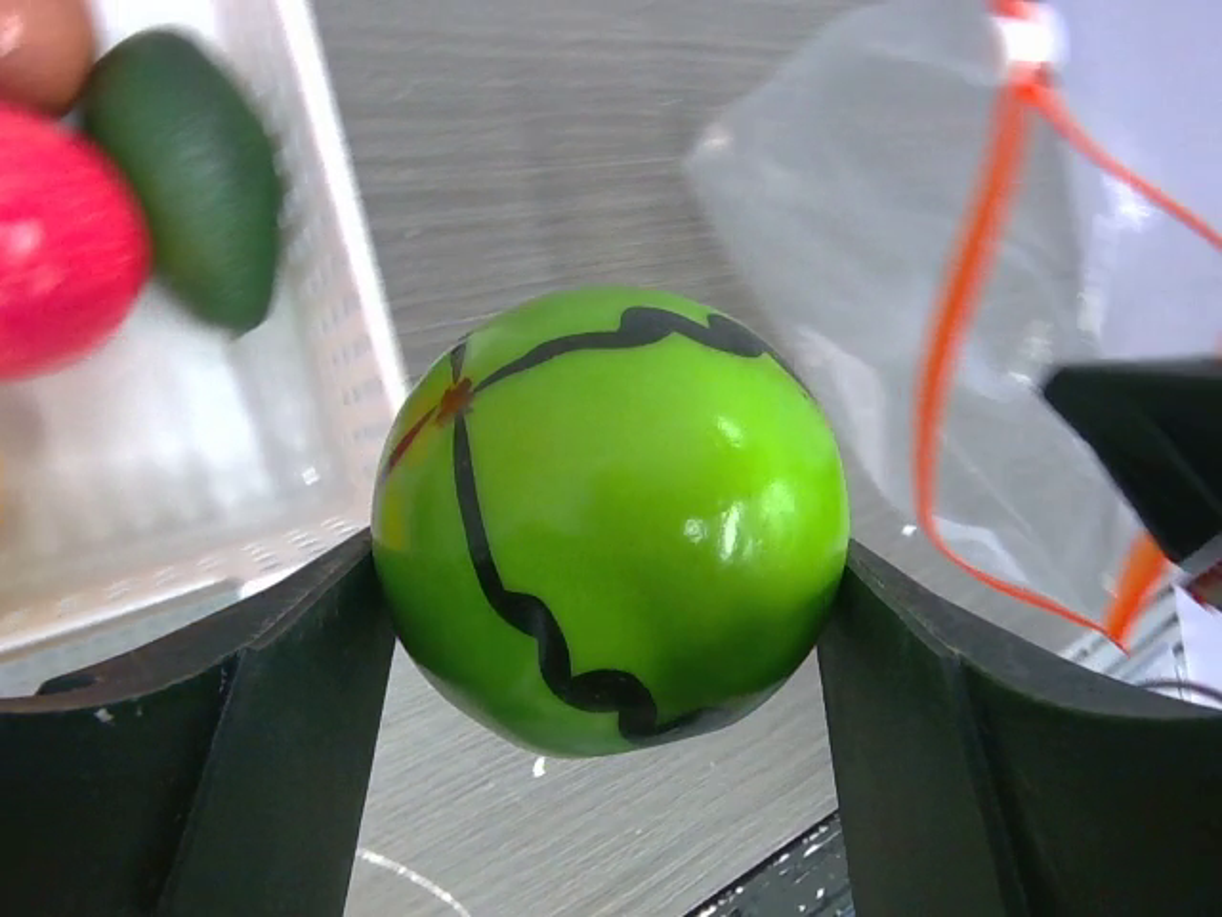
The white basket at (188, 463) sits 285 mm from the camera.
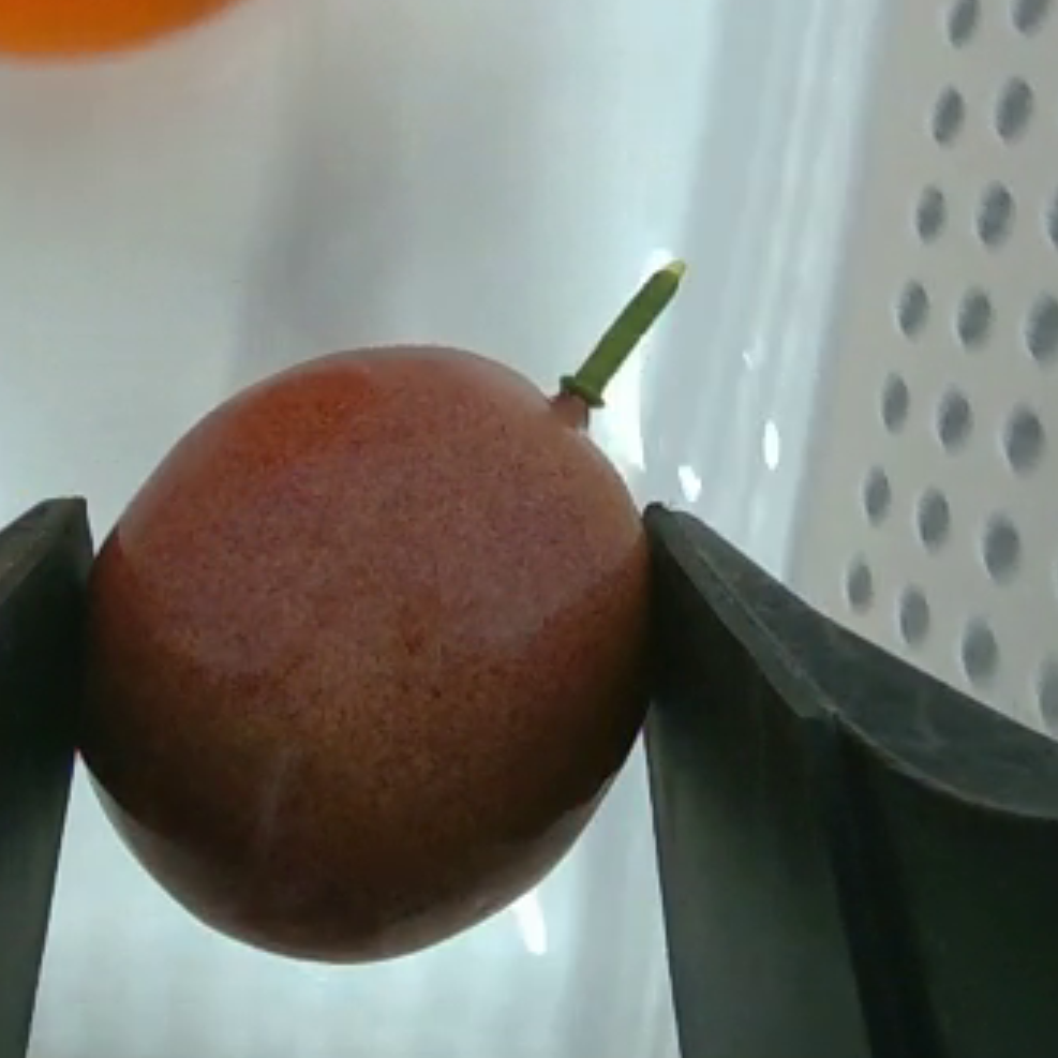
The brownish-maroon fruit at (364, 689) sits 115 mm from the camera.
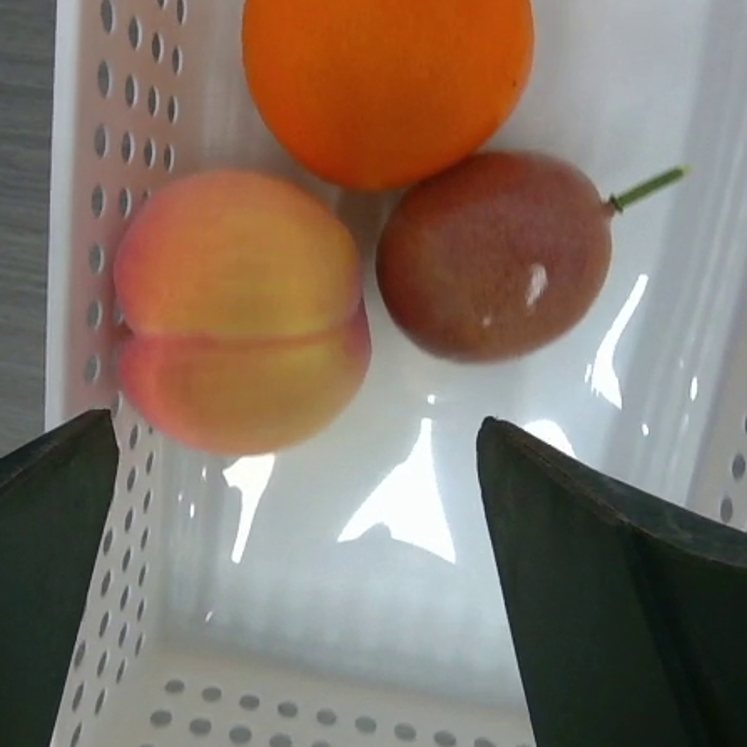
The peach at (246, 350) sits 165 mm from the camera.
